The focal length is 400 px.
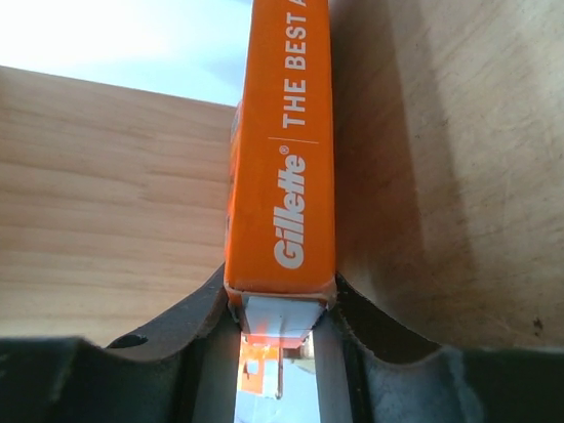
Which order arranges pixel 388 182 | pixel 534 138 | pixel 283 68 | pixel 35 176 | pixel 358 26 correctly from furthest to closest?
pixel 35 176, pixel 358 26, pixel 388 182, pixel 283 68, pixel 534 138

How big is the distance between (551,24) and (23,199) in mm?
297

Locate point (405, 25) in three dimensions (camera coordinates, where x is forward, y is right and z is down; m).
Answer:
(0.132, 0.041, -0.062)

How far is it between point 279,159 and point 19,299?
23.2cm

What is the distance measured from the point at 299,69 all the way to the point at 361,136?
0.175 feet

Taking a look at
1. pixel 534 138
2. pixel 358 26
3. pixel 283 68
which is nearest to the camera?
pixel 534 138

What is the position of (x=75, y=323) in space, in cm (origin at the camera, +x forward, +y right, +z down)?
(25.6, -13.1, 7.1)

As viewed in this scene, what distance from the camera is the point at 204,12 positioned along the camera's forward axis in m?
0.418

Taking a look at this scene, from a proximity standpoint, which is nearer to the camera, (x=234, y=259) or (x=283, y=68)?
(x=234, y=259)

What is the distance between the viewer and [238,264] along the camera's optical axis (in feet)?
0.287

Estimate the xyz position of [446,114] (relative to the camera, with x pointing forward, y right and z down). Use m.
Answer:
(0.107, 0.045, -0.026)

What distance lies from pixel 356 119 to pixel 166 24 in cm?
35.5

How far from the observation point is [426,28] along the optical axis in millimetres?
120

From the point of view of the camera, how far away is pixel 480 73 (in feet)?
0.316

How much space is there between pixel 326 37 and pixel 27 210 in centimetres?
24.1

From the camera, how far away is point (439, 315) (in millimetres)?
104

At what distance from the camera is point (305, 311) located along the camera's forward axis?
9.8 cm

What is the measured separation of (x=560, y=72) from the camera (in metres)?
0.076

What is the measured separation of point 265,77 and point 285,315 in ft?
0.210

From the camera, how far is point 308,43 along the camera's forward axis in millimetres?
116

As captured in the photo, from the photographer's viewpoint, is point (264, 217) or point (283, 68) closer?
point (264, 217)

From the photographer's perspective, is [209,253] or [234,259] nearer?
[234,259]

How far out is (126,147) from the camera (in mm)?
300
